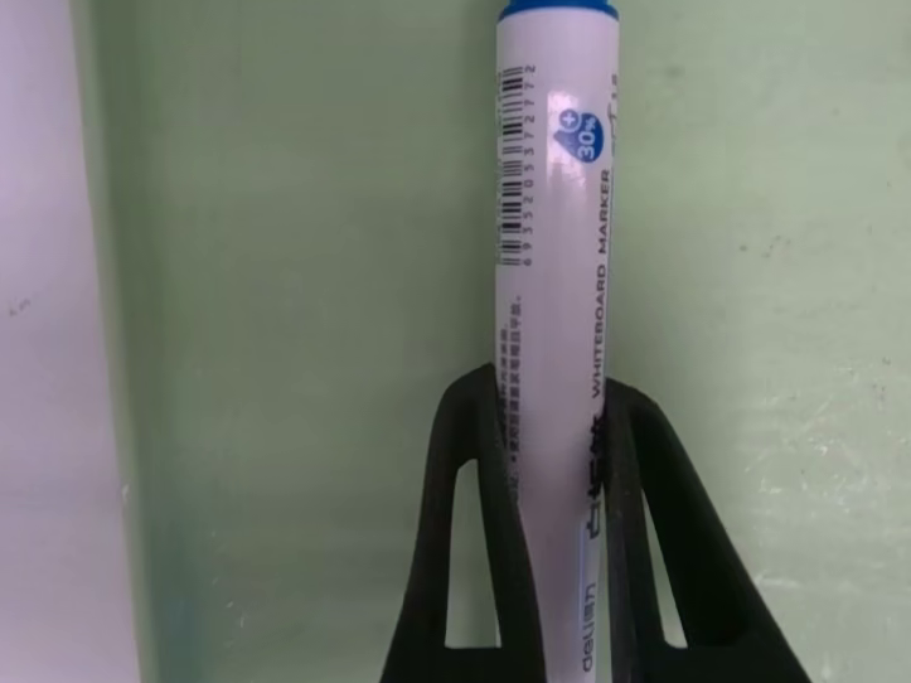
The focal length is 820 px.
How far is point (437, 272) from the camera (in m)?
0.13
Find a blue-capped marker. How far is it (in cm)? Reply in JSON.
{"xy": [560, 19], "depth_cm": 10.4}
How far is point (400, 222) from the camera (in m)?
0.13
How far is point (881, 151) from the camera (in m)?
0.12
